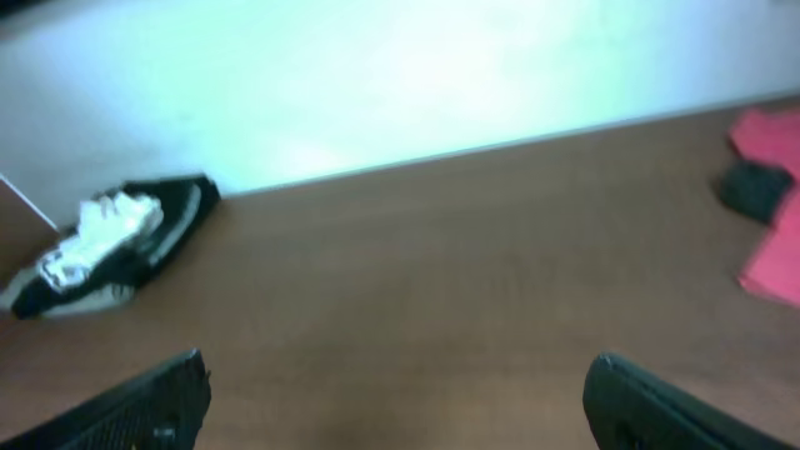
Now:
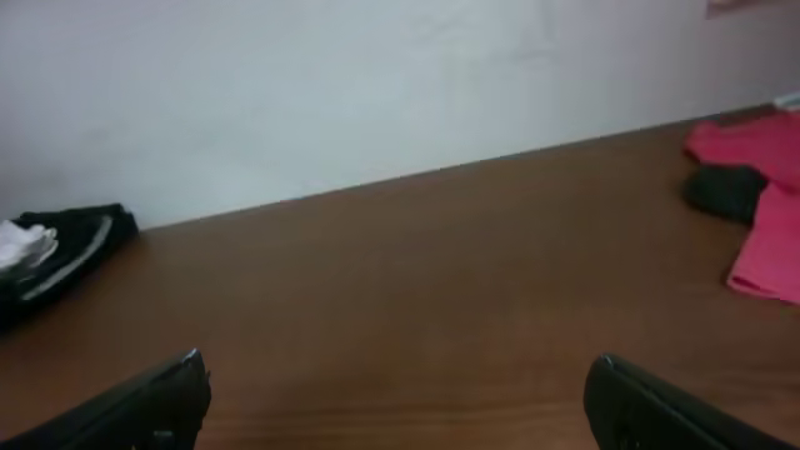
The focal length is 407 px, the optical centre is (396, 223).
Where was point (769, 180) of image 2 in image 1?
[795, 182]
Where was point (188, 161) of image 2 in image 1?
[262, 138]
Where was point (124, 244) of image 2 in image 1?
[211, 211]
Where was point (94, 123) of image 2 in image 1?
[181, 105]
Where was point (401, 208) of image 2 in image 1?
[457, 187]
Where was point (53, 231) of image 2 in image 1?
[157, 202]
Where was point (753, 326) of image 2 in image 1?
[753, 321]
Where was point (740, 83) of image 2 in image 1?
out of view
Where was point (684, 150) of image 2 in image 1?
[728, 141]
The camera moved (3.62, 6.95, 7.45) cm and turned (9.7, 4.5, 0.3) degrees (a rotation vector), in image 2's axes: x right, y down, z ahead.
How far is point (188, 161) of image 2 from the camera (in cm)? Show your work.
Same point in image 1: (262, 138)
Lens distortion: small
Without the rotation = (262, 138) rotated by (-9.7, -4.5, -0.3) degrees = (228, 207)
Parallax in y = 207 - 161 = 46 px
Pixels from centre = 207 - 223 = -16 px
Depth = (focal length * move down - pixels from centre * move ahead) / parallax = (407 * 6.95 - (-16) * 7.45) / 46 = (2828.65 - (-119.2)) / 46 = 2947.85 / 46 = 64.1 cm
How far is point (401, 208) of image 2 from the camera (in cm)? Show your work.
Same point in image 1: (457, 187)
Lens distortion: small
Without the rotation = (457, 187) rotated by (-9.7, -4.5, -0.3) degrees = (425, 256)
Parallax in y = 256 - 208 = 48 px
Pixels from centre = 256 - 223 = 33 px
Depth = (focal length * move down - pixels from centre * move ahead) / parallax = (407 * 6.95 - 33 * 7.45) / 48 = (2828.65 - 245.85) / 48 = 2582.8 / 48 = 53.8 cm
